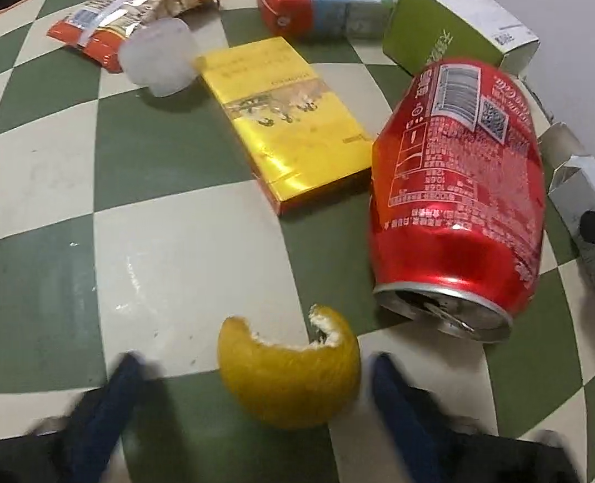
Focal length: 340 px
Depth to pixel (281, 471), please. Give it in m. 0.102 m
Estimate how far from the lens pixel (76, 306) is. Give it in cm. 11.2 cm
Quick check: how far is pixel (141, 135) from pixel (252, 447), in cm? 14.3 cm
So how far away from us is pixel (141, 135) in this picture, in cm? 14.4 cm
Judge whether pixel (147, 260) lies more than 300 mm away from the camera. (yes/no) no
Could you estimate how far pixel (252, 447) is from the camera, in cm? 10.4 cm
